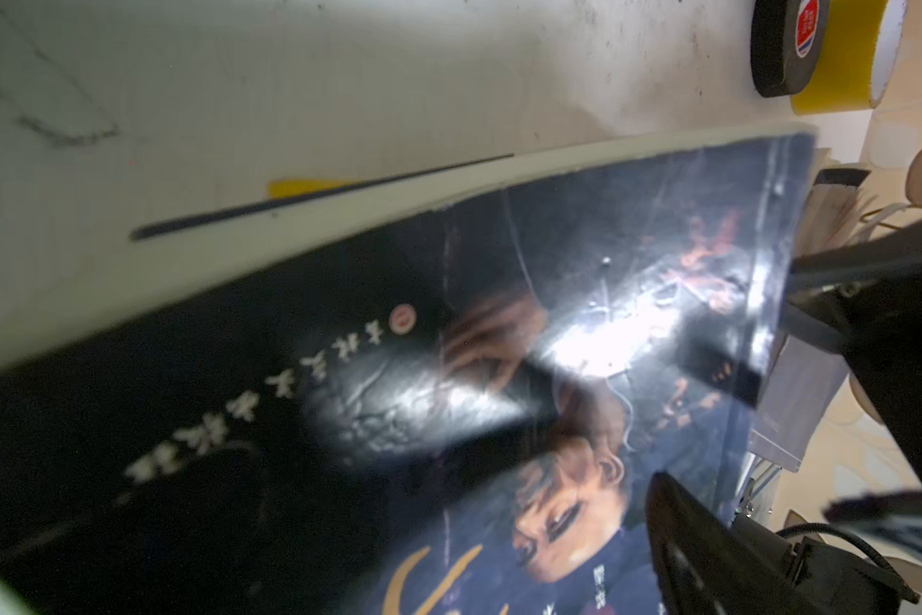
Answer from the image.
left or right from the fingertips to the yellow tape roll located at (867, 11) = right
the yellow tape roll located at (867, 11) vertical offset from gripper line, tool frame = up 0.132 m
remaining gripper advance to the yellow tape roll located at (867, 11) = 0.258 m
